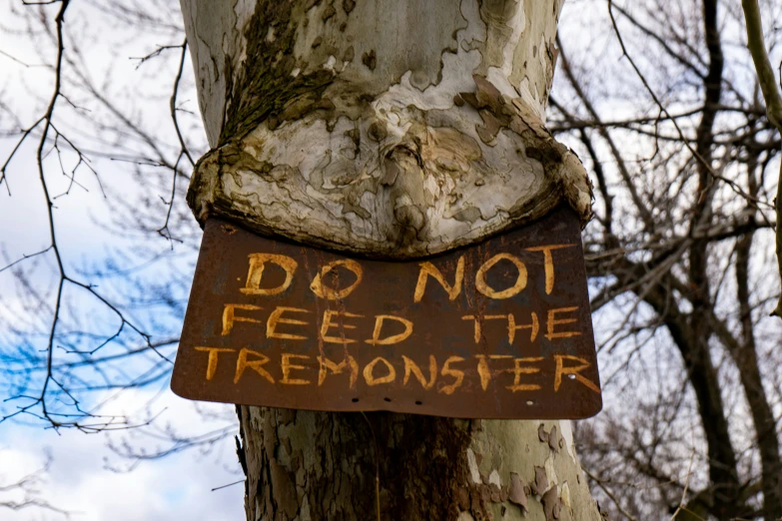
The point at (362, 73) to the knot on tree trunk located at (391, 174), how far?
0.16 m

How much distance separates the camera from the knot on tree trunk located at (391, 174)?
1.21 m

Range to the rusty metal sign located at (395, 327)?
1.19 m

how about the point at (319, 75), is it farther than 0.6 m from the camera
Return a boolean.
true

Would you say the point at (262, 273) sits under 0.5 m away from the camera? Return a boolean.
false

Measure how far the rusty metal sign located at (395, 327) and the point at (262, 273) are from each other.
0.16 m

Depth to the point at (503, 200), please.
1.25 m

